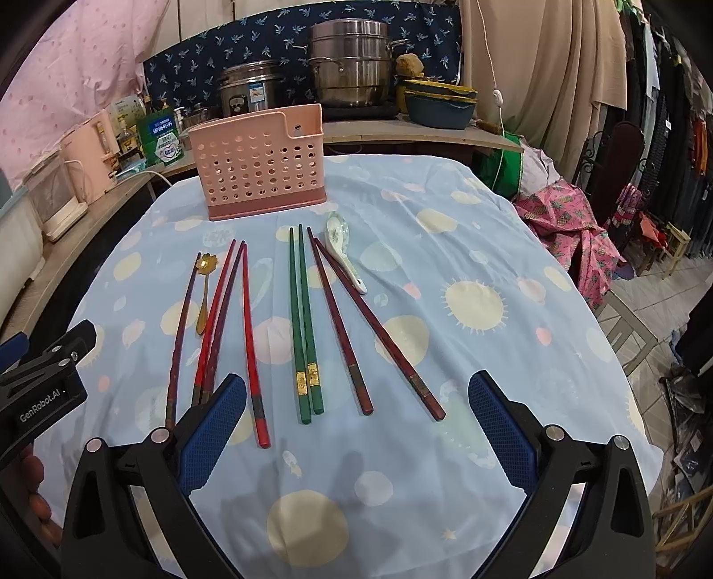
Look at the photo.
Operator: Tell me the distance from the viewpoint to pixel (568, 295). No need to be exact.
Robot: 26 cm
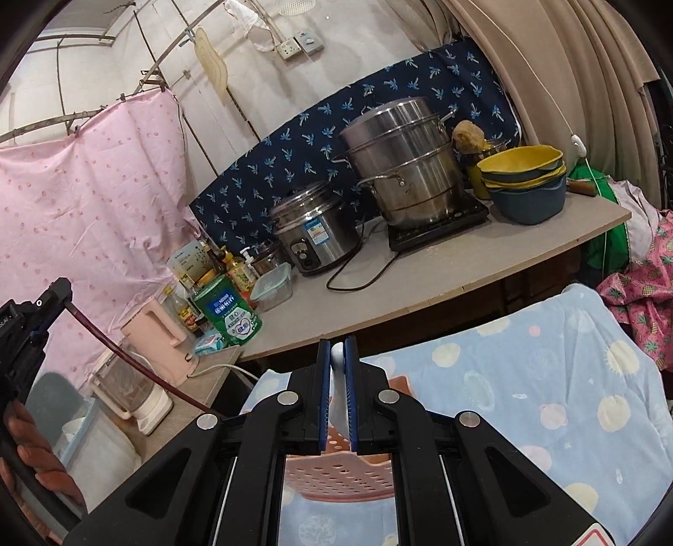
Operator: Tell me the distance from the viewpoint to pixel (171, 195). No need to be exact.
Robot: 96 cm
